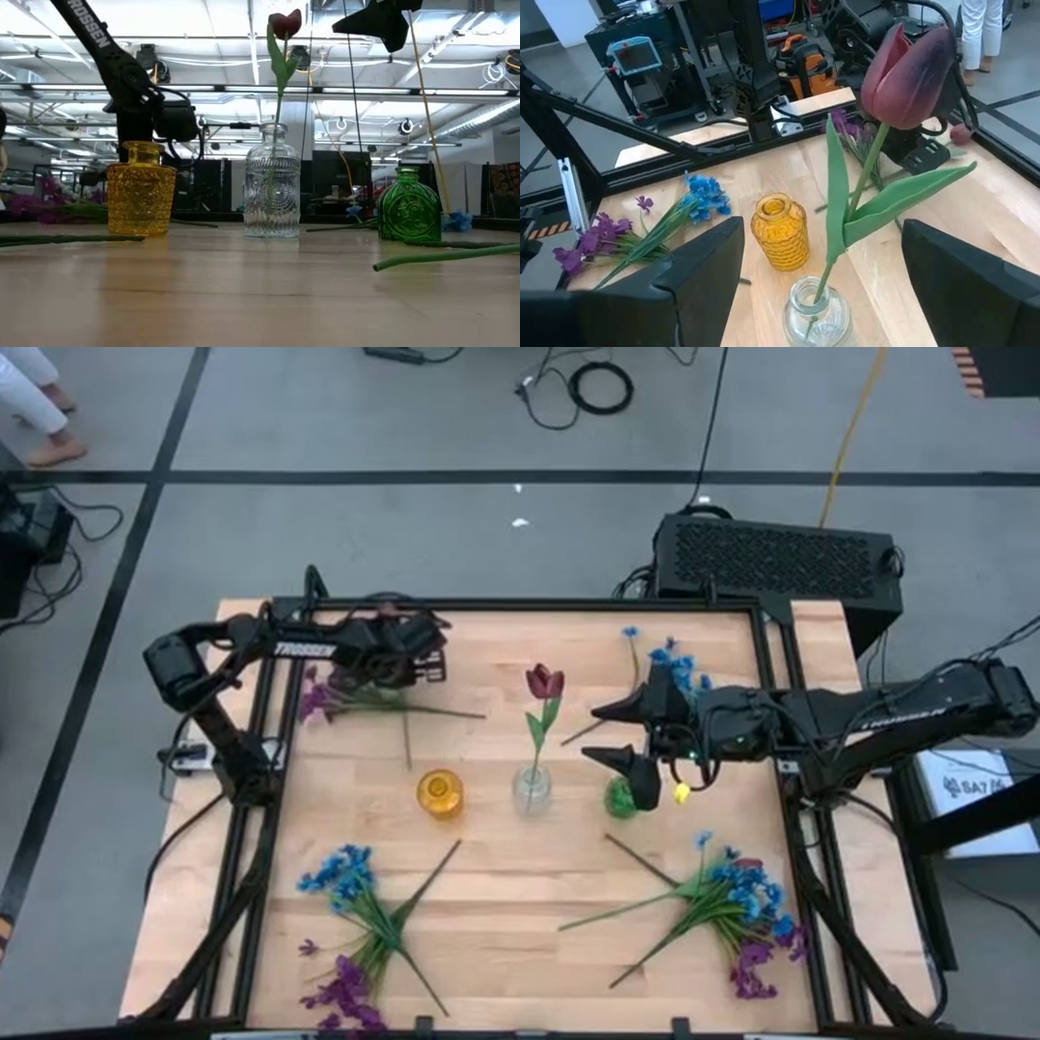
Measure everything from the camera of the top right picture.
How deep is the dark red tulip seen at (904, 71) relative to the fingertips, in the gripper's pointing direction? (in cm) Roughly 3.6cm.
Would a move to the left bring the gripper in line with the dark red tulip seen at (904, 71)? Nope
